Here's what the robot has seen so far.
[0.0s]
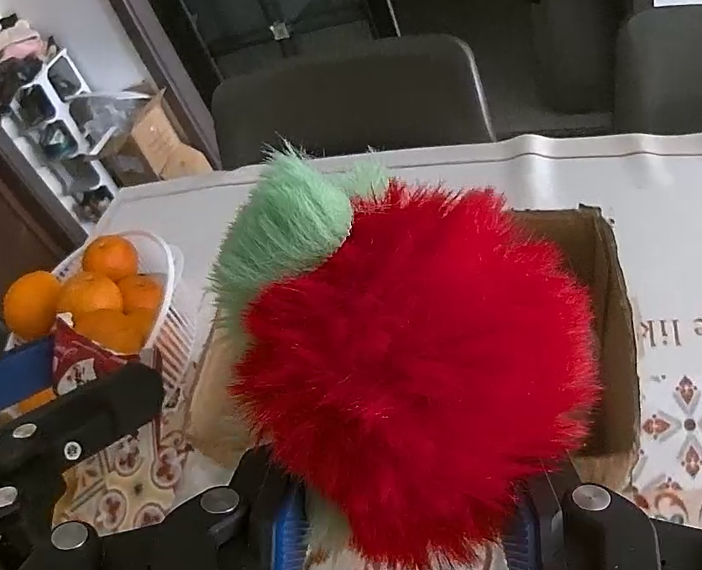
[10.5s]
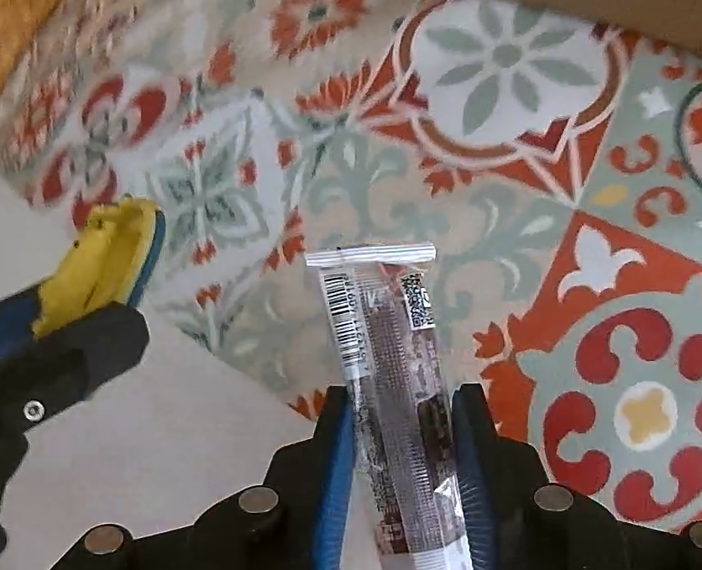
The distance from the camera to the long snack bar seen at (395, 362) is 0.114 meters.
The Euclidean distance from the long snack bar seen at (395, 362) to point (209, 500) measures 0.108 meters.
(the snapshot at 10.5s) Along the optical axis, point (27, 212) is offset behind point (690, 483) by 0.144 meters.
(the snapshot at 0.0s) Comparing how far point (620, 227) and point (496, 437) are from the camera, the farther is point (620, 227).
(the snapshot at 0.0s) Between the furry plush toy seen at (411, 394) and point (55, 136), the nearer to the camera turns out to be the furry plush toy seen at (411, 394).
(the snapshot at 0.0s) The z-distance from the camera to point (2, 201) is 1.736 meters.
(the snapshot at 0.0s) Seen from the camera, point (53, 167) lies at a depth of 1.763 meters.
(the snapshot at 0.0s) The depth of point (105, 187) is 1.801 meters.
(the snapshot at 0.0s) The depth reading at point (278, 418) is 0.079 meters.
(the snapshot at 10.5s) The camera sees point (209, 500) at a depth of 0.175 meters.
